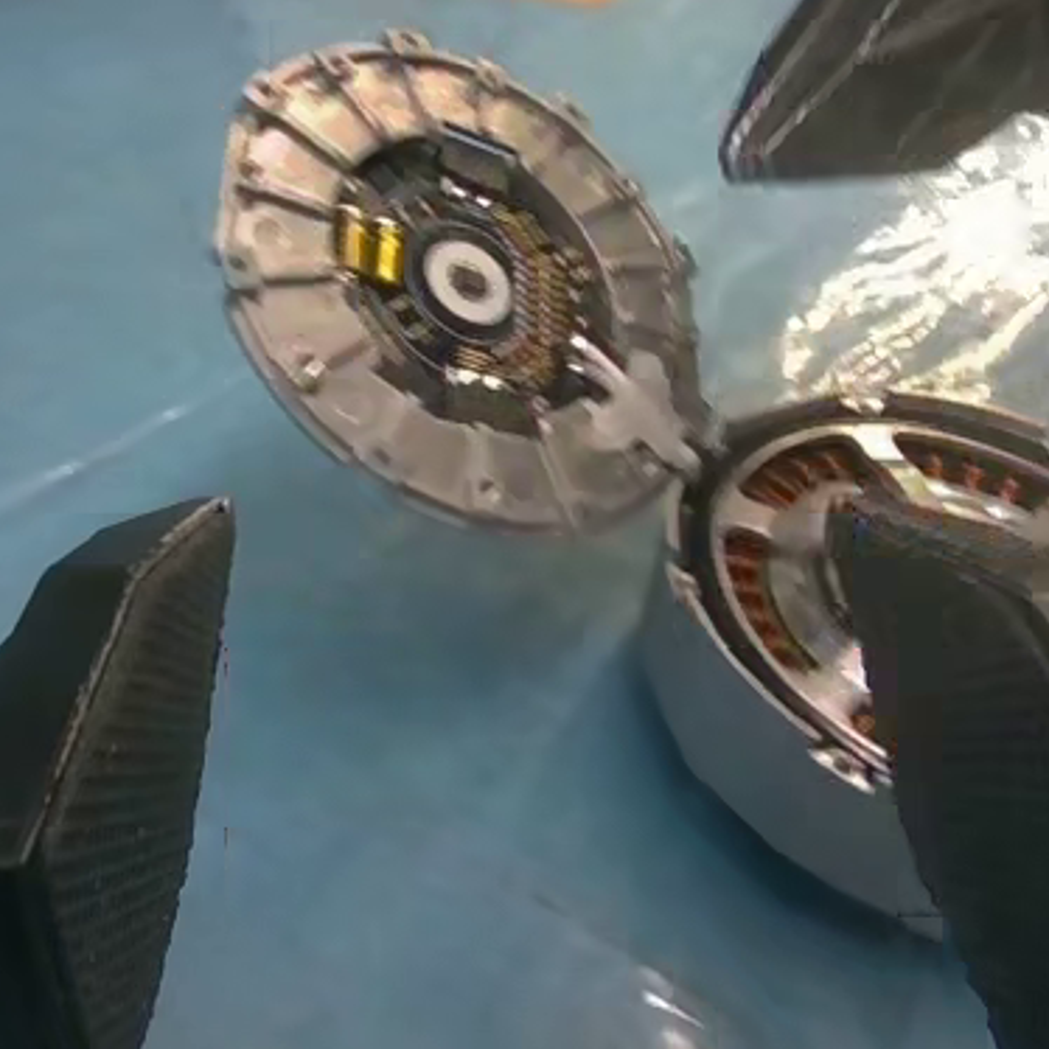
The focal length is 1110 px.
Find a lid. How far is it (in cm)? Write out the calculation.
Position in the image: (464, 295)
Edges: (294, 60), (618, 518)
Size in pixels = sqrt((618 - 294)^2 + (518 - 60)^2) = 561 px
True size: about 8.9 cm
Distance from the camera = focal length * true size / size in pixels = 1110 * 8.9 / 561 = 17.6 cm
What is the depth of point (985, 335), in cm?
29.1
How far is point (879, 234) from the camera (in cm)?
33.4
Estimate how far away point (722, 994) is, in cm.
15.4
